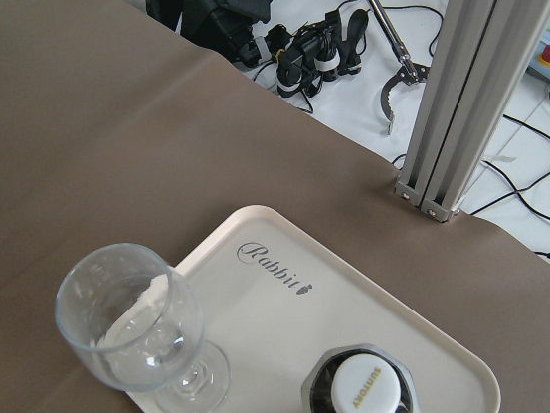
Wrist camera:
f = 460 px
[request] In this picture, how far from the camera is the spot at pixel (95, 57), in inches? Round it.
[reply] It's about 26in away.
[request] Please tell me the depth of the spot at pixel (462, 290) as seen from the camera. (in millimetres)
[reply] That's 443mm.
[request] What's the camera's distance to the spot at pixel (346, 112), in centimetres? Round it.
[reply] I'd say 72cm.
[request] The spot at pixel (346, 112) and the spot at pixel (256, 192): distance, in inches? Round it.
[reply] Just about 11in.
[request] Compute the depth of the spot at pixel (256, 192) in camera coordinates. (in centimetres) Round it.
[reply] Maybe 52cm.
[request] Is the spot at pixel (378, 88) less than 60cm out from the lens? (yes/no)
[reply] no
